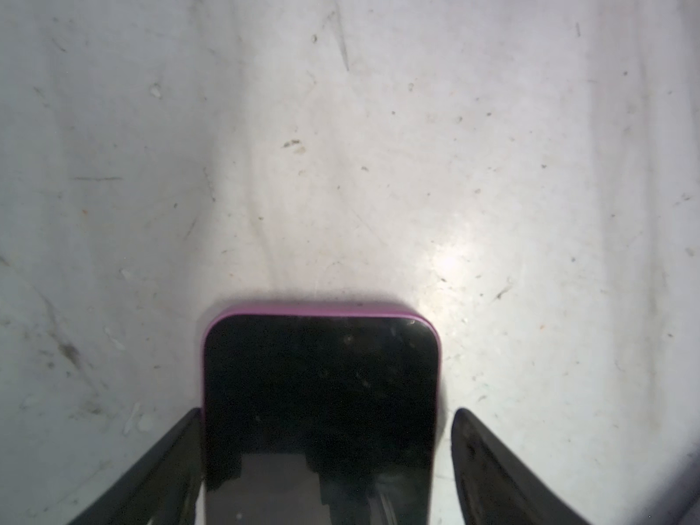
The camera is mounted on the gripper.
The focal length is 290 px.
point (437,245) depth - 4 in
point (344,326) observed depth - 3 in
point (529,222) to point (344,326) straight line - 3 in
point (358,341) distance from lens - 3 in
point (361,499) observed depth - 4 in
